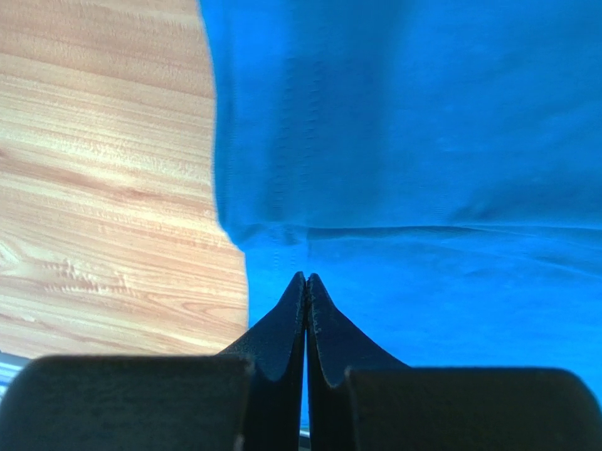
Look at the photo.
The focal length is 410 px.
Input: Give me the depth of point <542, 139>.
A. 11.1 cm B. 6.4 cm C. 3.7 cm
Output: A
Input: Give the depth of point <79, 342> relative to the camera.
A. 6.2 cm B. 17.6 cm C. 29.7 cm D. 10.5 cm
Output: C
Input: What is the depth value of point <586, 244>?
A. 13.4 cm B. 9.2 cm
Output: A
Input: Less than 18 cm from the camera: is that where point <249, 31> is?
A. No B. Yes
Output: B
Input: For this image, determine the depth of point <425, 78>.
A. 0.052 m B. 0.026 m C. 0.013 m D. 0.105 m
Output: D
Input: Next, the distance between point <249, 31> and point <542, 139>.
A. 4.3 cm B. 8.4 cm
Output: B
